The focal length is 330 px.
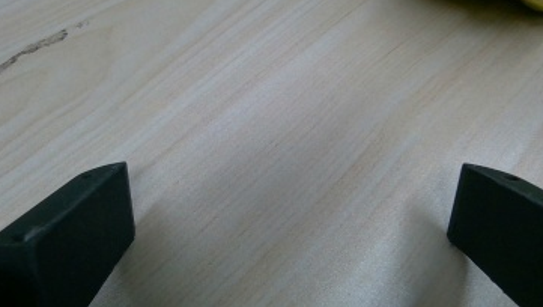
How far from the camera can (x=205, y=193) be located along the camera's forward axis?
0.340 ft

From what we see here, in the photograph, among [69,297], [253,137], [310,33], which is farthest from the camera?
[310,33]

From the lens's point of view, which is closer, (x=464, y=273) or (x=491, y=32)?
(x=464, y=273)

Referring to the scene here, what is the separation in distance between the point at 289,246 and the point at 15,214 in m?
0.09

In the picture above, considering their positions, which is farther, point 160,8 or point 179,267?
point 160,8

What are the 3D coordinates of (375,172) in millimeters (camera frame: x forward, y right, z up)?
(108, 34, -6)

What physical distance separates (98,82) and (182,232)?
68 millimetres

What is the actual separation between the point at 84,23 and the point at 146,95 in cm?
4.9

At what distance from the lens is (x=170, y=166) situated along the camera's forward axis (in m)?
0.11

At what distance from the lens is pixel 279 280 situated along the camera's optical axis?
93 mm

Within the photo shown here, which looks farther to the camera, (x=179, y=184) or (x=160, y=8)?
(x=160, y=8)

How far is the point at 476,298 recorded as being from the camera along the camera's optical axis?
0.09 m

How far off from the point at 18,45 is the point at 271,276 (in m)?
0.13

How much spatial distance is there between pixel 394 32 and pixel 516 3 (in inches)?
2.34

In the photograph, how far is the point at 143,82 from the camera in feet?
0.40

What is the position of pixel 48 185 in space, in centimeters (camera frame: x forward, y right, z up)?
(10.3, -7.2, -1.0)

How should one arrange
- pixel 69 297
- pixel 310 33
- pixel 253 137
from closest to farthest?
pixel 69 297 < pixel 253 137 < pixel 310 33

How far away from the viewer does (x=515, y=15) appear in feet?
0.47

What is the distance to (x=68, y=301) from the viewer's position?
5.9 centimetres

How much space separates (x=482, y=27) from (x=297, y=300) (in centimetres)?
13.3

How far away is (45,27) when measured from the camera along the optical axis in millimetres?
132

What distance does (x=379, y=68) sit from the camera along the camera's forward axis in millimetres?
127

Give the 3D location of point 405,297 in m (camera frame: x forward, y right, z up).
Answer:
(0.092, 0.037, -0.040)
